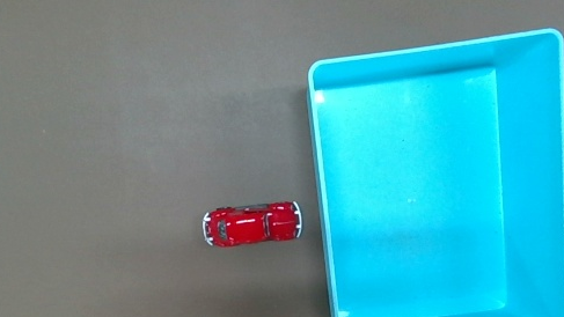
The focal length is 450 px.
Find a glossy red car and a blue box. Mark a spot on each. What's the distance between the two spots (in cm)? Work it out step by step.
Glossy red car: pixel (228, 227), depth ~ 50.2 cm
Blue box: pixel (440, 147), depth ~ 52.6 cm
Gap in the image plane ~ 26.6 cm
Depth gap = 52.6 - 50.2 = 2.4 cm
Straight-line distance = sqrt(gap in the image plane**2 + depth gap**2) = sqrt(26.6**2 + 2.4**2) = 26.7 cm
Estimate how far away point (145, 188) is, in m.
0.539
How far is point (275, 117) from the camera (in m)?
0.525
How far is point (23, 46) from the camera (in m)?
0.515
